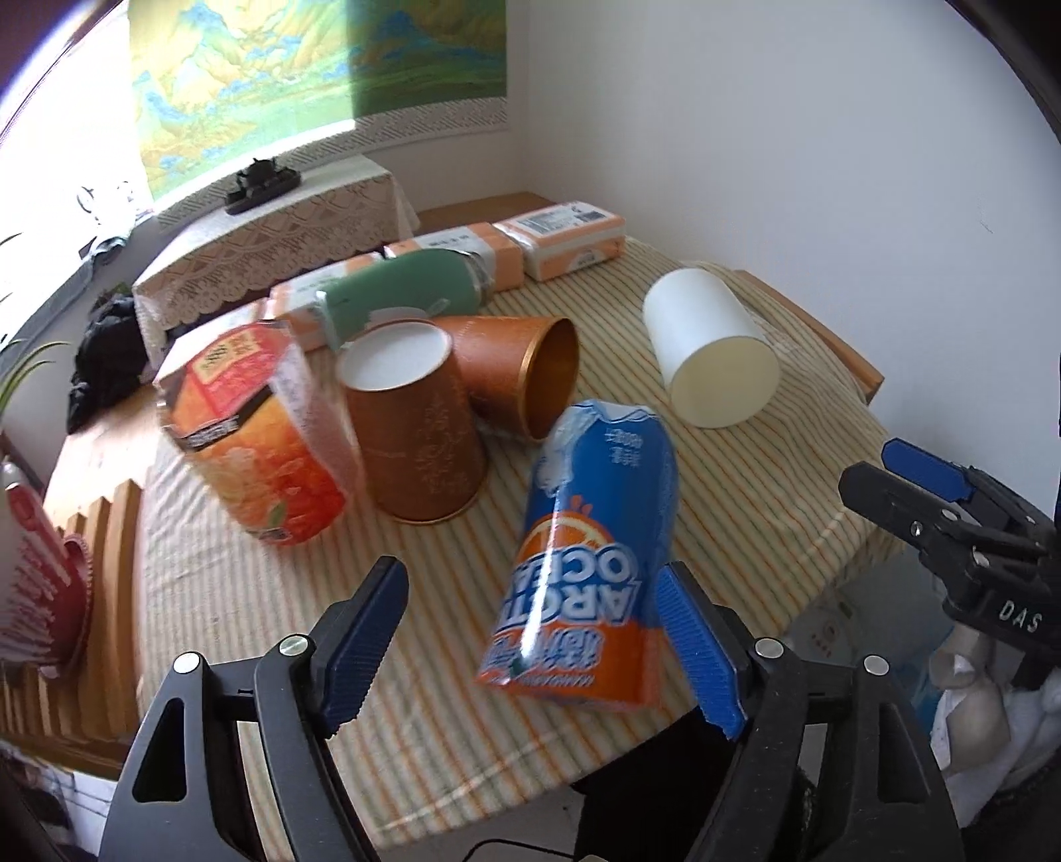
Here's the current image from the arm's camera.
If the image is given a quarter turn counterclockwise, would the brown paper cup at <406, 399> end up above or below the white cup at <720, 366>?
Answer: Below.
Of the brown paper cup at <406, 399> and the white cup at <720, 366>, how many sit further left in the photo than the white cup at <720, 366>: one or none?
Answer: One.
